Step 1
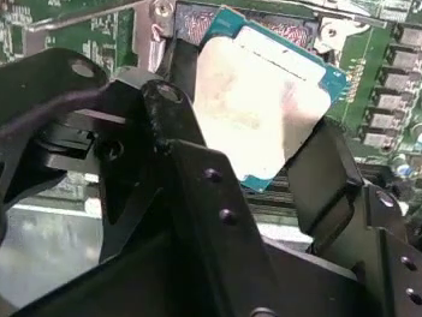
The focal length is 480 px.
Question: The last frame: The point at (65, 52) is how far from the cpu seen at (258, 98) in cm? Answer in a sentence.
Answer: My estimate is 5.8 cm.

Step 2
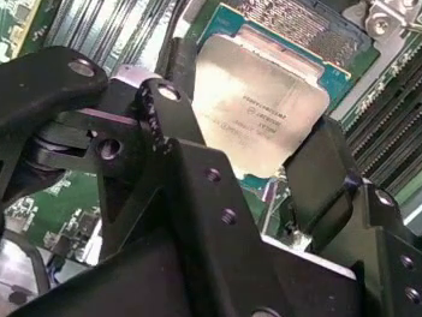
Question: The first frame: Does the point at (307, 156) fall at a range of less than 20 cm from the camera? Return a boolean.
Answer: true

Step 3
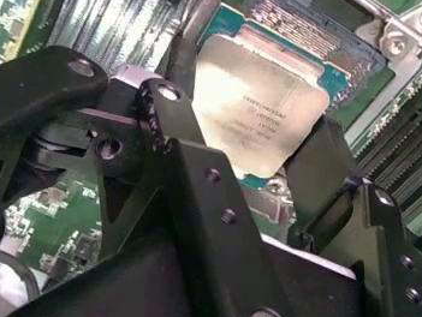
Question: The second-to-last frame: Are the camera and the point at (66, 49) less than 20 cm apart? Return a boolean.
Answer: true

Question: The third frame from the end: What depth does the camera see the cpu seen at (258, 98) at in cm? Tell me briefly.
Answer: Roughly 14.3 cm.

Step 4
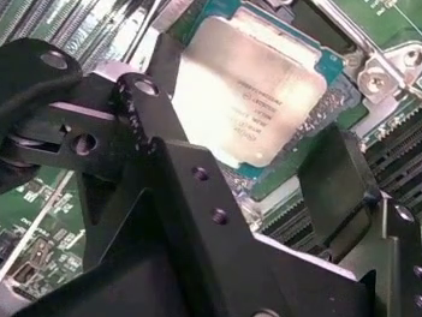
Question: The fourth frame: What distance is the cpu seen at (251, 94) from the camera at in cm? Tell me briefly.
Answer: About 14.6 cm from the camera.

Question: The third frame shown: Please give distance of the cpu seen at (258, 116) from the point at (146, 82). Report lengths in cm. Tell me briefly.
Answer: About 4.7 cm apart.

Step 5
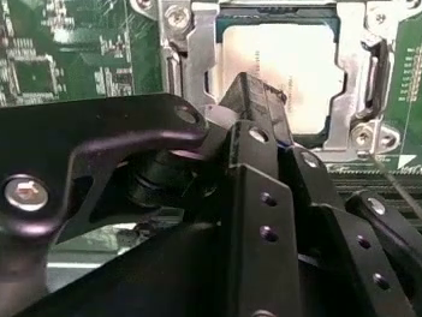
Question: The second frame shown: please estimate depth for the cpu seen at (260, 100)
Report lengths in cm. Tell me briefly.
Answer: About 14.8 cm from the camera.

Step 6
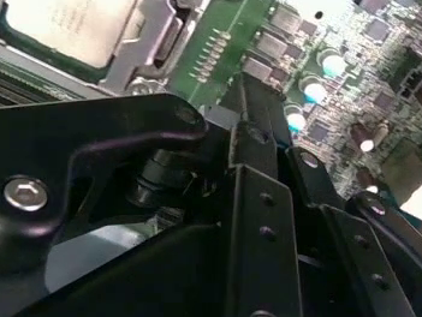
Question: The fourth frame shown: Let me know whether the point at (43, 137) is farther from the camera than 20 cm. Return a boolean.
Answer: false

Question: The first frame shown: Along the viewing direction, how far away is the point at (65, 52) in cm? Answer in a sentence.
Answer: The camera is 11.0 cm from the point at (65, 52).

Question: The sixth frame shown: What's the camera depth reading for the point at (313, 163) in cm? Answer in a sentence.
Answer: The point at (313, 163) sits about 12.8 cm away.

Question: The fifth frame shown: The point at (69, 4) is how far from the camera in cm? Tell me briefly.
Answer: 16.9 cm.

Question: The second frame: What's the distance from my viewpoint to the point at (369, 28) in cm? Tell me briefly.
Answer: 16.5 cm from the camera.

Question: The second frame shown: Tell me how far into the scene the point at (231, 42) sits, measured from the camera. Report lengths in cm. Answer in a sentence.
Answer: It's 13.8 cm away.

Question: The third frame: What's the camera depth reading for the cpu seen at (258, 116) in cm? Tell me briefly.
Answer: Looks like 15.1 cm.

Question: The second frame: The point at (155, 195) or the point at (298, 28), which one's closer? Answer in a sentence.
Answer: The point at (155, 195) is nearer.

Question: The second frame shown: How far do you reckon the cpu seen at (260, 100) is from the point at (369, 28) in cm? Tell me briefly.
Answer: About 5.2 cm, straight-line.

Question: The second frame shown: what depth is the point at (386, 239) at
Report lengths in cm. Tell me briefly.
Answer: 10.2 cm from the camera.

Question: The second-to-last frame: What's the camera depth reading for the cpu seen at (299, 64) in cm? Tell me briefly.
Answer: About 16.9 cm.

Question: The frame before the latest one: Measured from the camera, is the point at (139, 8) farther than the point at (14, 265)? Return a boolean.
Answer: true

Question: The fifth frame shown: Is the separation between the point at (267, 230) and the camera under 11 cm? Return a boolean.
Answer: true

